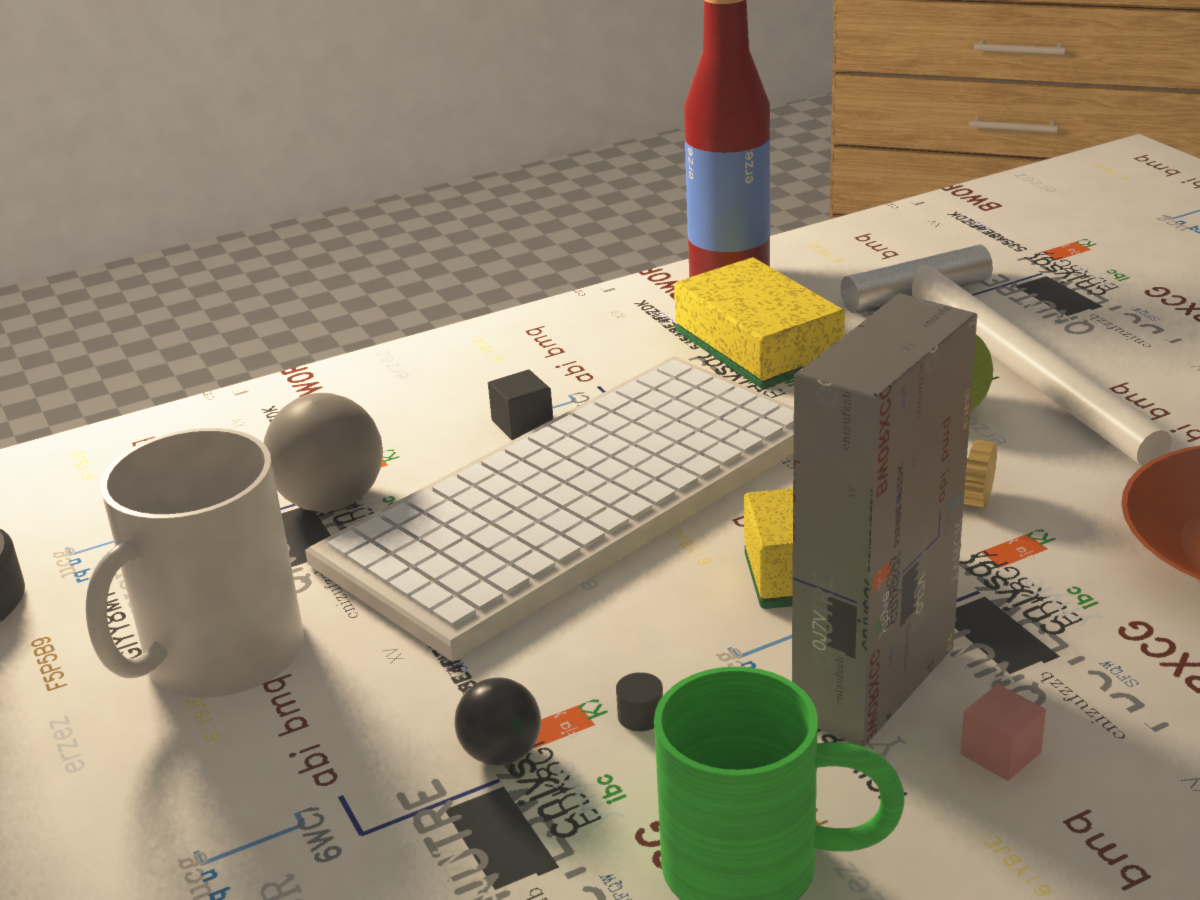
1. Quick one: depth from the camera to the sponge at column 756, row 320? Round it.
about 108 cm
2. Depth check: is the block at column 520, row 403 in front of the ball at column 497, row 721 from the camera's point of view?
no
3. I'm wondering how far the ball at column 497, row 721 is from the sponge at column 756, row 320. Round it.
about 41 cm
